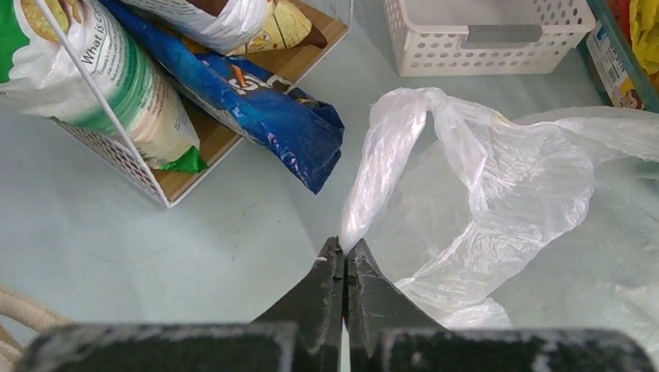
Prompt: Is the point at column 3, row 184 farther from the camera than the point at column 459, row 3, or is it the other way around? Tell me briefly.
Response: The point at column 459, row 3 is the farther one.

Prompt: Report the depth value at the point at column 564, row 363. In centimeters, please. Tell me briefly.
Response: Its depth is about 3.2 cm.

Prompt: Who's closer to the camera, the point at column 254, row 103 or the point at column 525, row 139? Tell me briefly.
Response: The point at column 525, row 139, it seems.

Prompt: For the log: distance between the point at column 368, row 60 and the point at column 514, row 77? In centimeters, please. Tell me briefly.
Response: About 17.5 cm apart.

Prompt: how far is it the point at column 564, row 363 to the point at column 525, row 139
In centimeters, please. Tell me briefly.
Response: ~19.7 cm

